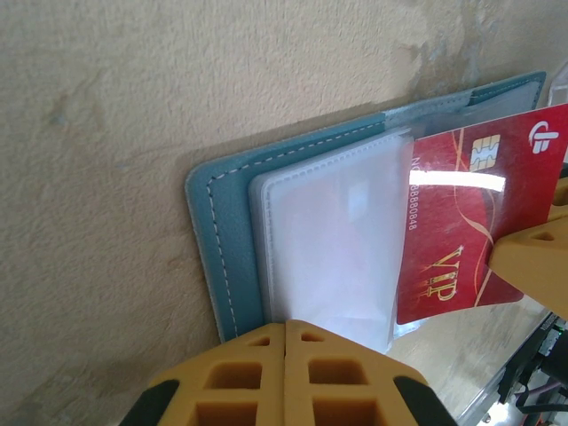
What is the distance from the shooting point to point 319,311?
10.2 centimetres

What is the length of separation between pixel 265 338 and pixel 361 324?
0.051 m

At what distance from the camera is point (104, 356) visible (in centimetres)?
7.2

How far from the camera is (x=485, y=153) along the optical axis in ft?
0.347

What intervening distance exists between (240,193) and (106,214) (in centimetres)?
2.7

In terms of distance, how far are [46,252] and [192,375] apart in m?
0.034

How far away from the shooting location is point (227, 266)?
3.18 inches

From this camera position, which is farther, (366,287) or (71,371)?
(366,287)

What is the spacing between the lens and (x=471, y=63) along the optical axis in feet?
0.391

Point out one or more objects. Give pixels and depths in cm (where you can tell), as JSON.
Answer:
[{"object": "card holder", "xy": [213, 235], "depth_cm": 7.6}, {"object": "clear sleeve", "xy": [327, 248]}]

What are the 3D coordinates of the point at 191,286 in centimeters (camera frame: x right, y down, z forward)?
(-2.0, 1.7, 7.9)

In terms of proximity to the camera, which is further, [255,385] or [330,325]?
[330,325]

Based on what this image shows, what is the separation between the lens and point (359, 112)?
93 millimetres

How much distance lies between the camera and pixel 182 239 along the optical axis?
0.242 ft

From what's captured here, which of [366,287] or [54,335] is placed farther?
[366,287]

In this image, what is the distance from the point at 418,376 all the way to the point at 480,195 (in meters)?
0.074

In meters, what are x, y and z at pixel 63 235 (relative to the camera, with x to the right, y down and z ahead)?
(-0.037, 0.004, 0.059)

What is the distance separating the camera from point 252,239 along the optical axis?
3.24 inches
